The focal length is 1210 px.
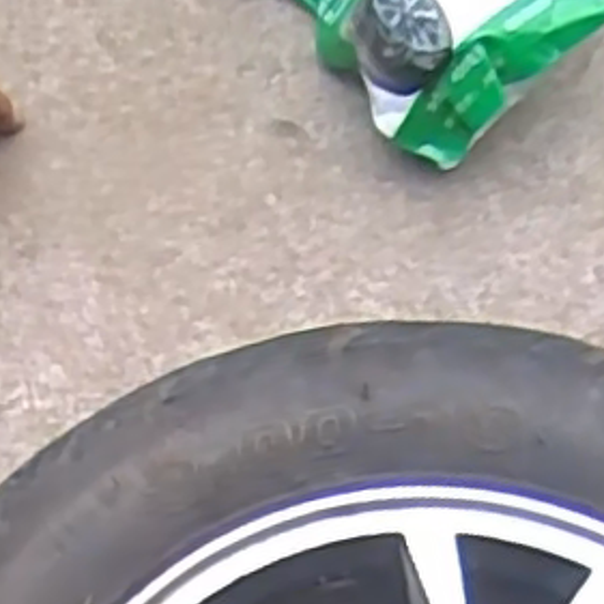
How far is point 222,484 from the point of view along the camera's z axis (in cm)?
38.9

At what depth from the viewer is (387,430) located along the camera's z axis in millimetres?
390

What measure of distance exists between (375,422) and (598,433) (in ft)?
0.24

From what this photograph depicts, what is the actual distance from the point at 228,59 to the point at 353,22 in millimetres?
72

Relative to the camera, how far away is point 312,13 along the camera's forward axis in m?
0.59

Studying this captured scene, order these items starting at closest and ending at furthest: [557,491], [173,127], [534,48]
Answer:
[557,491] < [534,48] < [173,127]

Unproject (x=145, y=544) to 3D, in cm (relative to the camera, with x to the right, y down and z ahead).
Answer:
(-5.0, 7.8, 38.3)

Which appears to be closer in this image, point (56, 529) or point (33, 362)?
point (56, 529)

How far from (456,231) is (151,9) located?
0.19 meters

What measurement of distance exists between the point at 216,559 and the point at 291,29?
0.30 m

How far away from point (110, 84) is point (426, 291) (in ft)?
0.61

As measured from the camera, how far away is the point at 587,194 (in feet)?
1.78

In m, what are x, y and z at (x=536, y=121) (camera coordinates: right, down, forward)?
(0.107, -0.082, 0.554)

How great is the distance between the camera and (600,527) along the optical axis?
37.6 centimetres

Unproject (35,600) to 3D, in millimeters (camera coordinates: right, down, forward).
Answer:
(-83, 94, 375)

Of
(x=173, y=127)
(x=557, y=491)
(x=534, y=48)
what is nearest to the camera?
(x=557, y=491)

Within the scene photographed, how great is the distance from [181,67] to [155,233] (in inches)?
3.52

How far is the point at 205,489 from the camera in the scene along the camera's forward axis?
1.276 ft

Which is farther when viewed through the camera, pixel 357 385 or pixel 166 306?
pixel 166 306

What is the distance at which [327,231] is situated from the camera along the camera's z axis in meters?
0.54

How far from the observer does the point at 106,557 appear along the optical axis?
0.38 m

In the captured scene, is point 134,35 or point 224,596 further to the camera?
point 134,35

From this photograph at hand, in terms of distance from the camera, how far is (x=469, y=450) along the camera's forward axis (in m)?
0.39
